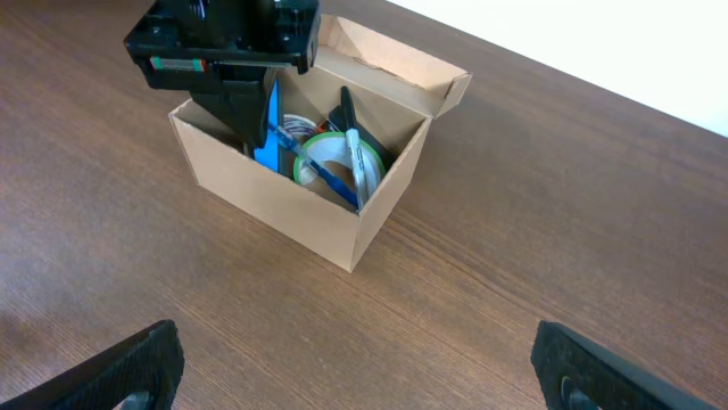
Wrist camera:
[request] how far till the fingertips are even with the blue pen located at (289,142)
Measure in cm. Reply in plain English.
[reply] 26.1 cm more.
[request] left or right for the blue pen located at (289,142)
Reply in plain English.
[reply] Looks like left.
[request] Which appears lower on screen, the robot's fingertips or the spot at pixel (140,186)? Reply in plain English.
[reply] In the picture, the robot's fingertips appear lower than the spot at pixel (140,186).
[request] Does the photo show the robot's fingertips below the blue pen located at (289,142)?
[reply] Yes.
